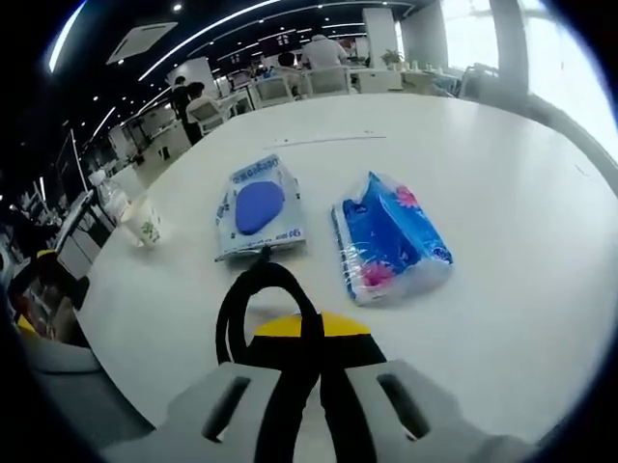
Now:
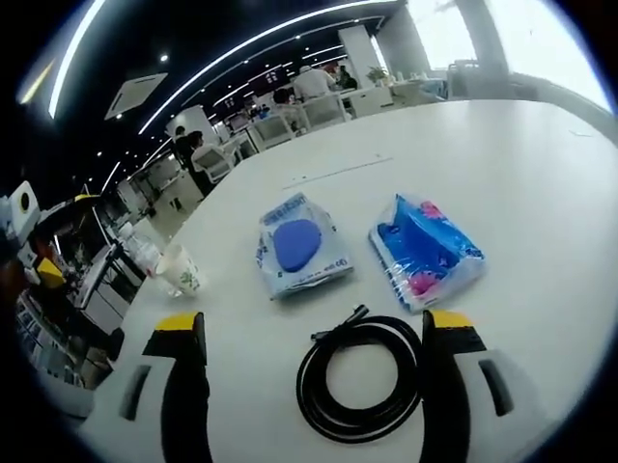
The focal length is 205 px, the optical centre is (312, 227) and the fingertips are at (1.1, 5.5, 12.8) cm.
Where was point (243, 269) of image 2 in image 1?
[204, 226]
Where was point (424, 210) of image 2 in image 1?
[398, 196]
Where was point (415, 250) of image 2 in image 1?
[378, 236]
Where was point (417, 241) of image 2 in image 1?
[382, 227]
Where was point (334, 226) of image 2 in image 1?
[299, 193]
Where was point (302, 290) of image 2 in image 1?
[250, 255]
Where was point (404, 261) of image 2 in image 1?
[361, 246]
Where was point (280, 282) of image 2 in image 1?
[231, 243]
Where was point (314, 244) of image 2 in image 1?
[275, 209]
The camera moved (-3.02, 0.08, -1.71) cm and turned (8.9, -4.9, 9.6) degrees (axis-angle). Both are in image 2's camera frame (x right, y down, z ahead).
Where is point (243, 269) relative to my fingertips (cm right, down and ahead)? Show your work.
Same point in image 1: (204, 226)
Lens distortion: too large to triangulate
Depth ≈ 32.5 cm
Right of the camera ≈ -11.6 cm
Down from the camera ≈ 7.1 cm
From the fingertips = (right, down, depth) - fingertips = (-11.6, 7.1, 32.5) - (1.1, 5.5, 12.8) = (-12.7, 1.6, 19.7) cm
Would the fingertips close on that exact spot? no
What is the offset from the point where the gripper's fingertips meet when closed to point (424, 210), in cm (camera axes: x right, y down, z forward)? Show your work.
Same point in image 1: (398, 196)
Lens distortion: too large to triangulate
Depth ≈ 24.6 cm
Right of the camera ≈ 15.0 cm
Down from the camera ≈ -2.2 cm
From the fingertips = (right, down, depth) - fingertips = (15.0, -2.2, 24.6) - (1.1, 5.5, 12.8) = (13.9, -7.7, 11.8) cm
Would the fingertips close on that exact spot? no
